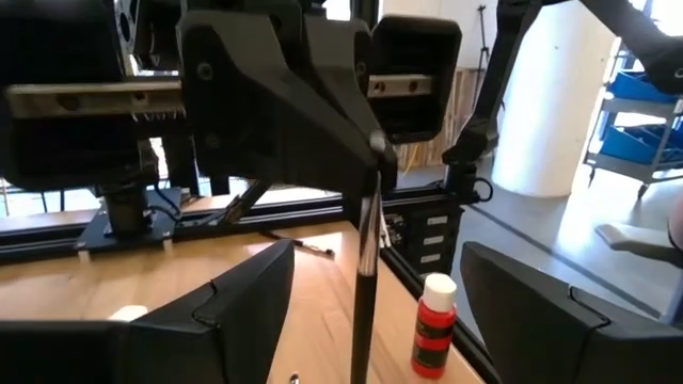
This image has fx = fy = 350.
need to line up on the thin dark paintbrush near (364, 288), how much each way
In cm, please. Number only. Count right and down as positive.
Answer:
-0.4, 0.4
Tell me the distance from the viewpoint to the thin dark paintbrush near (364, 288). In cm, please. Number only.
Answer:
10.0
